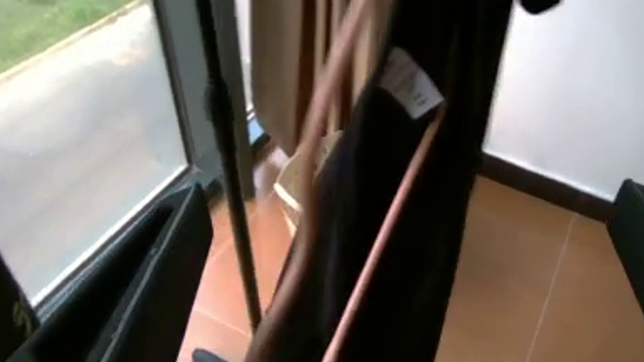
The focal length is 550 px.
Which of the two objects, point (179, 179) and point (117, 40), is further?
point (179, 179)

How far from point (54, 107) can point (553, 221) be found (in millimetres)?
1286

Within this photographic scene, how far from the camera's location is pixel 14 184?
1188 millimetres

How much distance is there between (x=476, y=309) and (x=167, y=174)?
0.919m

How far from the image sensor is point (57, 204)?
1302 mm

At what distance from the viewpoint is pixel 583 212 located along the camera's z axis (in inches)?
58.71

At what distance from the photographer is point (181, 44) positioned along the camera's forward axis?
137.8cm

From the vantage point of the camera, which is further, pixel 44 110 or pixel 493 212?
pixel 493 212

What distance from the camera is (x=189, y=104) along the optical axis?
148.6 cm

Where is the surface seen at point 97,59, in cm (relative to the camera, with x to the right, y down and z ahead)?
(-47.6, -25.9, 123.2)

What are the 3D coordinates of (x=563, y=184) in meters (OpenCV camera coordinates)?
(0.685, 0.007, 1.481)

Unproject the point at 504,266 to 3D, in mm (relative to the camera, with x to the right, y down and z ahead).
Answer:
(489, 226, 1397)

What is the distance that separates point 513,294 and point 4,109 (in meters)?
1.193

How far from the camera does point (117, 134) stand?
1367mm

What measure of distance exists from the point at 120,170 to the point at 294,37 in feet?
1.949

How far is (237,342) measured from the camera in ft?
4.109

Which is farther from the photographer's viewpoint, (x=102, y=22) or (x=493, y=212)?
(x=493, y=212)

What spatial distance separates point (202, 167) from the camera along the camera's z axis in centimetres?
161.2

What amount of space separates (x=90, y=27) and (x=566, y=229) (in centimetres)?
128.7

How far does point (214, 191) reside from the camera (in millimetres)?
1601

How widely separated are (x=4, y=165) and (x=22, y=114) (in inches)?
4.40
